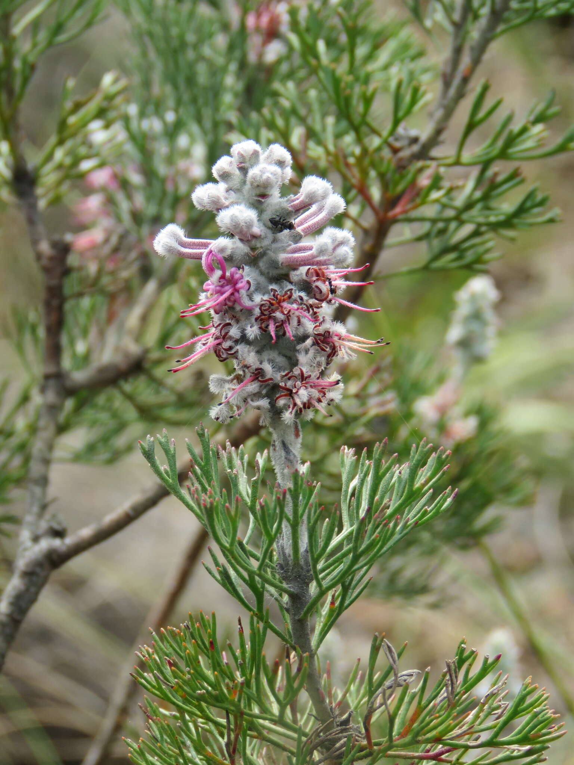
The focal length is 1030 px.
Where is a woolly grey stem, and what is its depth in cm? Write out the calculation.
Position in the image: (301, 565)
Edge pixels: (276, 411), (322, 724)
Size in pixels = sqrt((322 - 276)^2 + (724 - 411)^2) = 316 px
Physical size: about 5.1 cm
Distance = focal length * physical size / size in pixels = 1030 * 5.1 / 316 = 16.6 cm
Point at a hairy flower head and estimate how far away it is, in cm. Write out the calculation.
Position in the image: (268, 285)
Edge pixels: (252, 141), (284, 421)
Size in pixels = sqrt((284 - 252)^2 + (421 - 141)^2) = 282 px
Physical size: about 4.6 cm
Distance = focal length * physical size / size in pixels = 1030 * 4.6 / 282 = 16.8 cm
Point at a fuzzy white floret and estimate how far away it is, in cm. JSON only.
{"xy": [240, 222], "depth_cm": 16.1}
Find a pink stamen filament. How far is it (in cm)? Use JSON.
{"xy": [206, 305], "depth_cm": 16.5}
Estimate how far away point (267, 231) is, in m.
0.166
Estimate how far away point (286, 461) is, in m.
0.168
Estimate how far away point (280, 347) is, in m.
0.167
